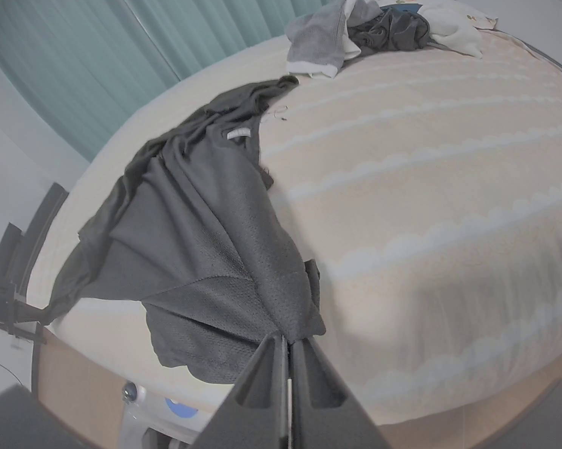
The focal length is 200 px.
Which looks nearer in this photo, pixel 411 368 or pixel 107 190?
pixel 411 368

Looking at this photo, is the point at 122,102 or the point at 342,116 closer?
the point at 342,116

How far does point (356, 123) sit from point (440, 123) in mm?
92

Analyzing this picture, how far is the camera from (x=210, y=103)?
301mm

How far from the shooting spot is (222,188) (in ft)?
0.543

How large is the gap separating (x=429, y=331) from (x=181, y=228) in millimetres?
209

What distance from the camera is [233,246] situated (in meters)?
0.146

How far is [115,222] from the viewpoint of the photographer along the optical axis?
0.243 meters

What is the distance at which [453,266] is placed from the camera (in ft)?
0.312

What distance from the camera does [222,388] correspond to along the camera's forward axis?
0.339 feet

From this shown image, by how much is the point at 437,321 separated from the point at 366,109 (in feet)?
0.735

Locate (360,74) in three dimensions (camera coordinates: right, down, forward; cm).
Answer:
(12.9, -24.8, 26.2)

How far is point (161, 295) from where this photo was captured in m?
0.150

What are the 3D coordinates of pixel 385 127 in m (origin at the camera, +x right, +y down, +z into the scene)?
(0.107, -0.101, 0.176)

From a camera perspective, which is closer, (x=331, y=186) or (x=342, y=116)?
(x=331, y=186)

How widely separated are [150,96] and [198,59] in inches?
21.71

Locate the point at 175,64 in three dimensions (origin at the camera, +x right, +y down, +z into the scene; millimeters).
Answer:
(-823, -1248, 1154)

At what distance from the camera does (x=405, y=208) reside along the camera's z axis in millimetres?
126

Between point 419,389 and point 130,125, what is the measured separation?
1.360m

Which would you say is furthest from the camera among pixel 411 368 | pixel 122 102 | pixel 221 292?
pixel 122 102

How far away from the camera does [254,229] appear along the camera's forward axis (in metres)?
0.125

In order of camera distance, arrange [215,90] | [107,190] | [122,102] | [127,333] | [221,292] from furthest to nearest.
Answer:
1. [122,102]
2. [215,90]
3. [107,190]
4. [127,333]
5. [221,292]

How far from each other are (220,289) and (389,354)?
0.116 metres
